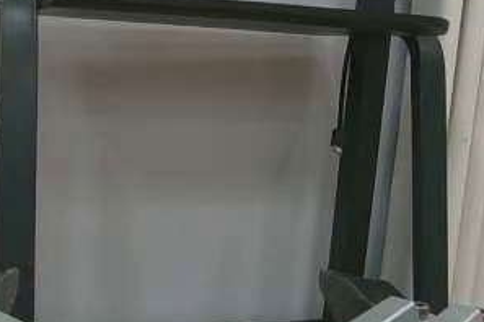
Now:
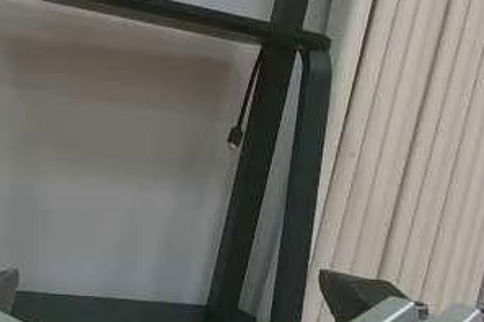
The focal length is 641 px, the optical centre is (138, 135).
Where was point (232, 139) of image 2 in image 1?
[335, 141]
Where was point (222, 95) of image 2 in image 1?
[307, 94]
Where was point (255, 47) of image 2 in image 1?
[342, 39]
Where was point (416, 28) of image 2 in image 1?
out of view
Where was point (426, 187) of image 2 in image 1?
out of view
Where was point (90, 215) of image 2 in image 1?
[185, 241]
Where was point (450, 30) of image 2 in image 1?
out of view
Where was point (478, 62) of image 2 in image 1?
out of view
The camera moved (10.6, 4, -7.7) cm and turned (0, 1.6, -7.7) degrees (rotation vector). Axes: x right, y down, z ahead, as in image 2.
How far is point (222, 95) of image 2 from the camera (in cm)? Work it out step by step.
Same point in image 1: (307, 94)
Lens distortion: small
Corrected for the turn = (307, 94) rotated by (0, -1.6, 7.7) degrees = (292, 116)
Disparity in x = 292 − 222 = 70 px
Pixels from centre = 292 − 138 = 154 px
Depth = (focal length × move right − pixels from centre × move ahead) ÷ disparity = (641 × 10.6 − 154 × (-7.7)) ÷ 70 = (6794.6 − (-1185.8)) ÷ 70 = 7980.4 ÷ 70 = 114.0 cm
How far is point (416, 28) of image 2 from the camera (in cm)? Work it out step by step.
Same point in image 1: out of view, so can't triangulate
Depth by eye ≈ 101.5 cm
